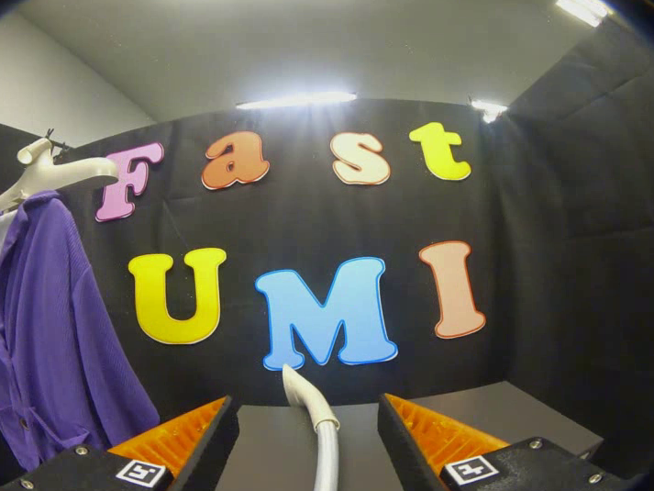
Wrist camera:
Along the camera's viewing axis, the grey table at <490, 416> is 351 mm out.
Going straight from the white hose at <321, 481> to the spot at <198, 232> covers 809 mm.
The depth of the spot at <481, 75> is 2320 mm.
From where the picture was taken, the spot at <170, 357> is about 718 mm away.
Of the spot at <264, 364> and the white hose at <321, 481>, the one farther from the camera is the spot at <264, 364>.
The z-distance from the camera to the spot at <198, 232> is 848 mm.
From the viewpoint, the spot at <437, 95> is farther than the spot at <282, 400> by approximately 2146 mm.
